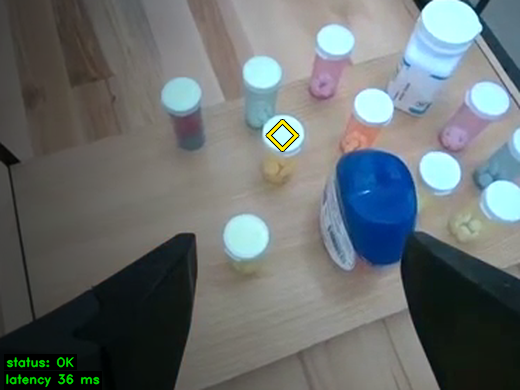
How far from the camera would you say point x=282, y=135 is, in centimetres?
roughly 29.3 cm
